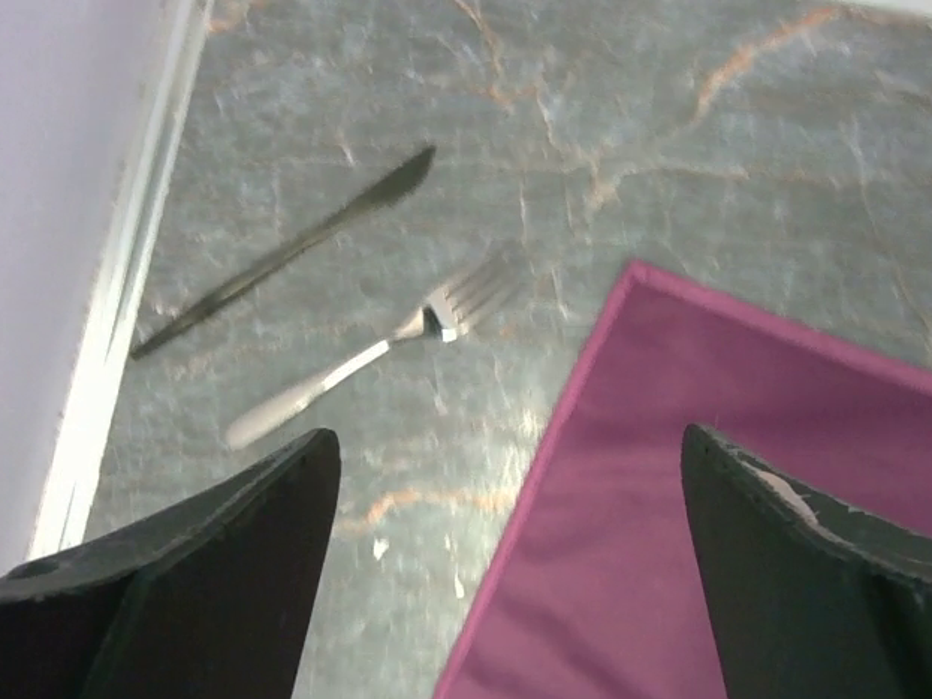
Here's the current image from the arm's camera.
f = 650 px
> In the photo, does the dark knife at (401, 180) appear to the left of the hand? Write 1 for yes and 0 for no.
1
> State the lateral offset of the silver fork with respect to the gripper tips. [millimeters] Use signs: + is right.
-13
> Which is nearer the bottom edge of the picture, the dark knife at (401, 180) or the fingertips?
the fingertips
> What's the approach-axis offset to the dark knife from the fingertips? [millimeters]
210
